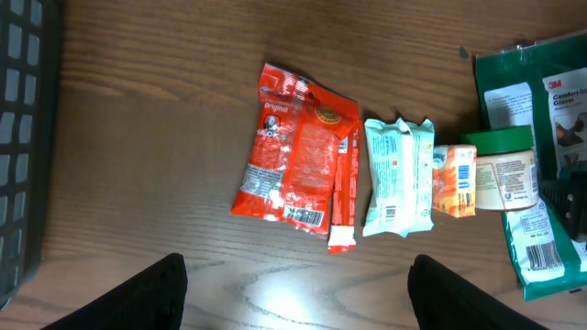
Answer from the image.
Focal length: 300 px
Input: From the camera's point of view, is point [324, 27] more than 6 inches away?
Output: yes
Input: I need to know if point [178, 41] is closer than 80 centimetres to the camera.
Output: yes
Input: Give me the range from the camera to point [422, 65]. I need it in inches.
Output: 13.7 inches
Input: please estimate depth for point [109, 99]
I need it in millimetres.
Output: 324 millimetres
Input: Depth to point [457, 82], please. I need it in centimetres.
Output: 35.2 centimetres
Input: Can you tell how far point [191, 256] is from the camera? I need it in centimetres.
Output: 34.1 centimetres
